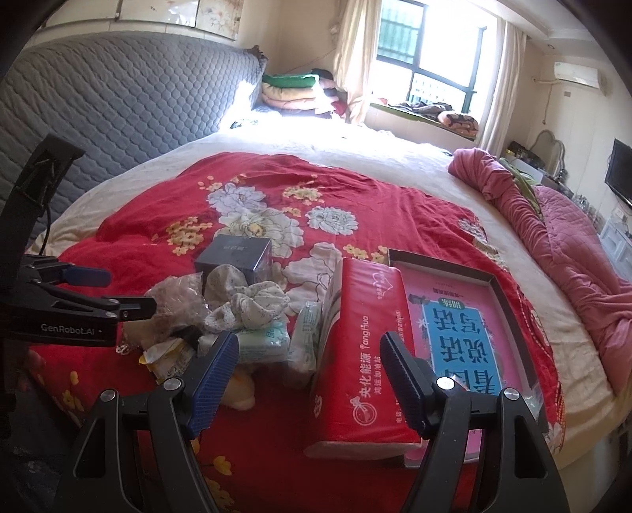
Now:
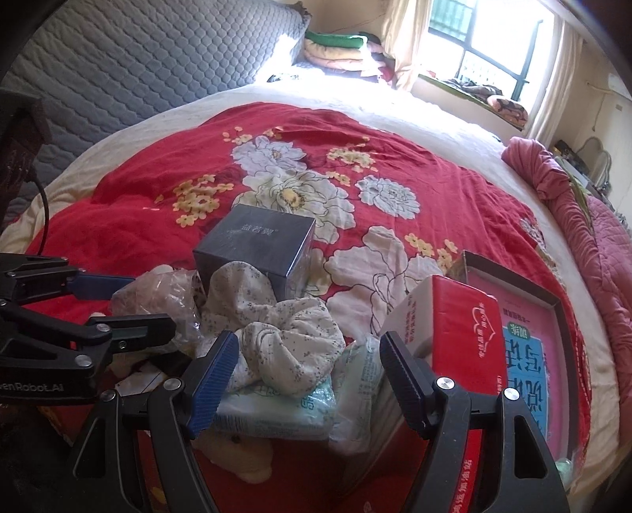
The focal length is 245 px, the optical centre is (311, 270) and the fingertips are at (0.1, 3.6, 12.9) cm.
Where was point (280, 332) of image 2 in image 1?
[252, 298]
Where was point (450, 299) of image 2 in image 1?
[356, 269]
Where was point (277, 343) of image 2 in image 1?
[250, 301]
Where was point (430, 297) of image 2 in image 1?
[341, 269]
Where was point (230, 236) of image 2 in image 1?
[216, 253]
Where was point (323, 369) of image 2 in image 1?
[277, 310]
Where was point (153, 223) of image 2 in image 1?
[155, 254]
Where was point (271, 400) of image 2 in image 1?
[249, 334]
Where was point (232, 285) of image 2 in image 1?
[222, 277]
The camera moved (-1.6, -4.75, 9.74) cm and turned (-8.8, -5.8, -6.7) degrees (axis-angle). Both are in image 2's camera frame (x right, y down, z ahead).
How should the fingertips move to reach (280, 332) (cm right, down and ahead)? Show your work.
In image 1: (252, 298)
Lens distortion: small
Corrected for the turn = (252, 298) rotated by (8.8, 5.8, 6.7) degrees = (277, 255)
Shift in y = 255 − 332 = -77 px
Pixels from centre = 255 − 270 = -15 px
Depth = (focal length × move down − pixels from centre × move ahead) ÷ shift = (245 × (-4.75) − (-15) × 9.74) ÷ (-77) = (-1163.75 − (-146.1)) ÷ (-77) = -1017.65 ÷ (-77) = 13.2 cm
Right of the camera = (x − centre x) × depth ÷ focal length = (280 − 311) × 13.2 ÷ 245 = -1.7 cm
Down from the camera = (y − centre y) × depth ÷ focal length = (332 − 270) × 13.2 ÷ 245 = 3.3 cm
Offset = (right, down, depth) − fingertips = (-1.7, 3.3, 13.2) − (0.1, 3.6, 12.9) = (-1.8, -0.3, 0.3) cm
Between the fingers? yes
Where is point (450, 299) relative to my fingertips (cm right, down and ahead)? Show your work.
In image 1: (356, 269)
Lens distortion: too large to triangulate
Depth ≈ 12.9 cm
Right of the camera ≈ 8.4 cm
Down from the camera ≈ 1.8 cm
Offset = (right, down, depth) − fingertips = (8.4, 1.8, 12.9) − (0.1, 3.6, 12.9) = (8.3, -1.8, 0.0) cm
Between the fingers? no
